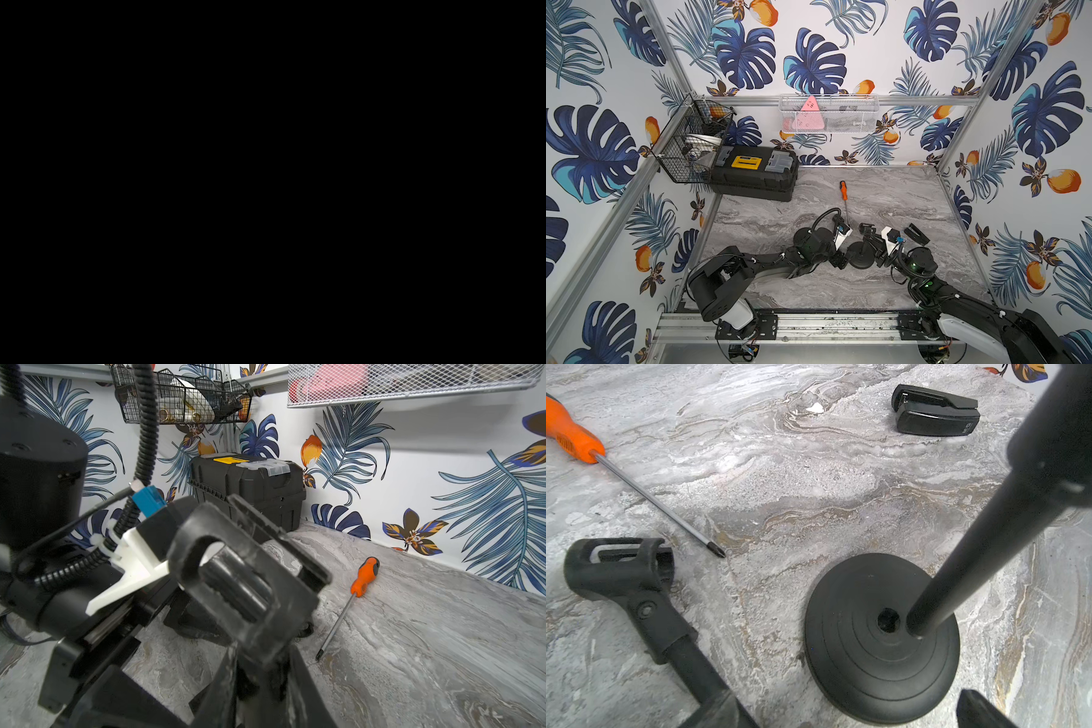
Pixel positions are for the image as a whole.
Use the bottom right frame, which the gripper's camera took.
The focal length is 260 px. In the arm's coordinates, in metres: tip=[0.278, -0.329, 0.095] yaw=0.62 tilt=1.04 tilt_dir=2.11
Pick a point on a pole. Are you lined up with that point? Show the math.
Pole: pixel (979, 551)
Spot straight below the gripper: (831, 717)
Error right in the picture: about 0.034 m
Error up in the picture: about 0.036 m
Picture right, in the arm's axes = (cos(yaw), sin(yaw)) = (cos(0.62), sin(0.62)) = (0.814, 0.581)
Picture up, in the arm's axes = (-sin(yaw), cos(yaw)) = (-0.581, 0.814)
Move = error right * picture right + error up * picture up = 0.034 * (0.814, 0.581) + 0.036 * (-0.581, 0.814) = (0.007, 0.049) m
New position = tip + move = (0.278, -0.329) + (0.007, 0.049) = (0.285, -0.280) m
Distance to move = sqrt(0.007^2 + 0.049^2) = 0.049 m
Lined up (within 0.02 m)? 0.049 >= 0.02, so no
